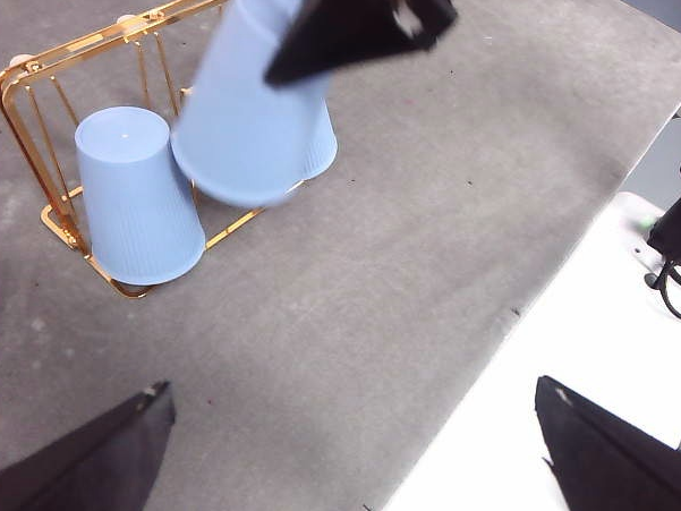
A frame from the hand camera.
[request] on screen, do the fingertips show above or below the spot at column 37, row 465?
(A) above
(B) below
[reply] (A) above
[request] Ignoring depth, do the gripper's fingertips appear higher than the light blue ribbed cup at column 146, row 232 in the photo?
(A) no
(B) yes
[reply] (A) no
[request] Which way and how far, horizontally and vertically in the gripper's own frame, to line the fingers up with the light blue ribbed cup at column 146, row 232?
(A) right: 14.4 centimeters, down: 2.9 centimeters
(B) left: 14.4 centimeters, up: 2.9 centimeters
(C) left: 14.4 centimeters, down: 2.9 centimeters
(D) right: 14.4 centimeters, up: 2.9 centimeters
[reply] (C) left: 14.4 centimeters, down: 2.9 centimeters
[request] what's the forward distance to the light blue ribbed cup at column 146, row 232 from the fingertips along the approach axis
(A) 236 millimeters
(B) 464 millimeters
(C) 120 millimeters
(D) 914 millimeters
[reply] (A) 236 millimeters
